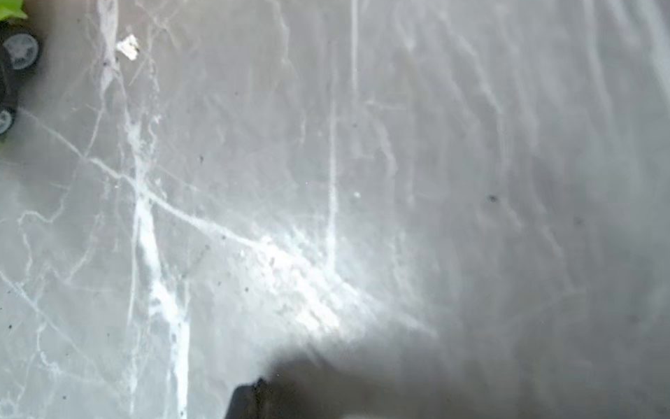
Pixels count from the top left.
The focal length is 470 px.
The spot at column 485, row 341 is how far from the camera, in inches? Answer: 3.4in
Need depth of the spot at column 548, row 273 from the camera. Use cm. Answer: 8.2cm
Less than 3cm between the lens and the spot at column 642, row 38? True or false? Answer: false
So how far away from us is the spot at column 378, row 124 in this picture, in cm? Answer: 8.8cm
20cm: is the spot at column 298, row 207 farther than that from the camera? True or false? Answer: false
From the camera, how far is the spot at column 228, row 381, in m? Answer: 0.107m
